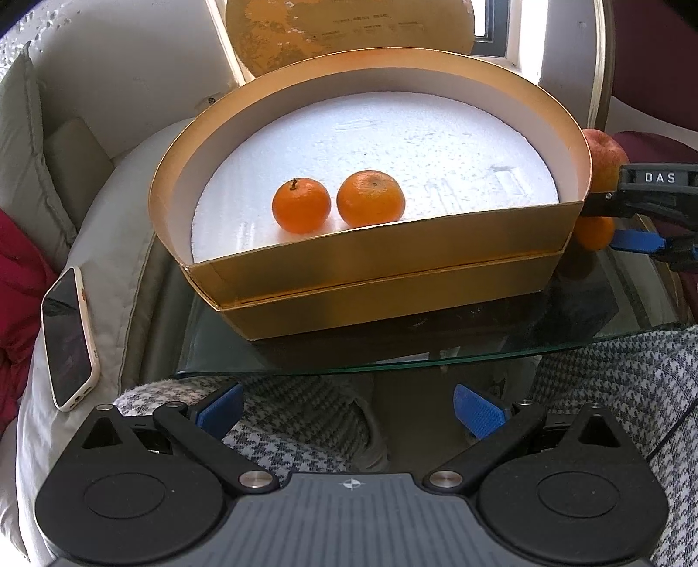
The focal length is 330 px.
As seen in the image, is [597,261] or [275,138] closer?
[597,261]

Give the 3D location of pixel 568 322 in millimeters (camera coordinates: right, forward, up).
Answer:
(160, 206, -10)

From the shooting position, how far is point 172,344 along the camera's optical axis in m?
0.322

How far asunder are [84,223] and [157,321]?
9.78 inches

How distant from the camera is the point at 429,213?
0.789 feet

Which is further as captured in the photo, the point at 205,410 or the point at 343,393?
the point at 343,393

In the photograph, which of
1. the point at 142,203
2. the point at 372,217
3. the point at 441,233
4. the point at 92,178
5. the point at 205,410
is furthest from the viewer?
the point at 92,178

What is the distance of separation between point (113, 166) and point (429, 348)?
0.706 metres

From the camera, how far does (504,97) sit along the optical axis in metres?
0.267

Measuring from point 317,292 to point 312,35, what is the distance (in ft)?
1.238

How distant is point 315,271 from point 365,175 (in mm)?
89

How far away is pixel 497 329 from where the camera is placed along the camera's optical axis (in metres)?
0.212

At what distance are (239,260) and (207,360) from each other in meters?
0.125

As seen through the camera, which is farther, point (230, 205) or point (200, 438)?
point (230, 205)

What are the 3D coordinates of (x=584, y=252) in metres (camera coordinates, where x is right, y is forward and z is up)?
(0.202, 0.231, 0.048)

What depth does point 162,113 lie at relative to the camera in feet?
1.452

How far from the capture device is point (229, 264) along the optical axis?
0.160 meters

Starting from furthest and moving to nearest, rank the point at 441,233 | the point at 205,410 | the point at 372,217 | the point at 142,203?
the point at 142,203 → the point at 372,217 → the point at 441,233 → the point at 205,410

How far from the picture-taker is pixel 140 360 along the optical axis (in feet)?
0.931

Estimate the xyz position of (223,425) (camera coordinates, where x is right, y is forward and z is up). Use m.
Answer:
(-0.048, 0.111, -0.044)

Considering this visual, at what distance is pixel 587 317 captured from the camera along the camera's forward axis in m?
0.205

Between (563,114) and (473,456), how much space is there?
11.00 inches

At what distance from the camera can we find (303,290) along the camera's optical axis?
184 mm
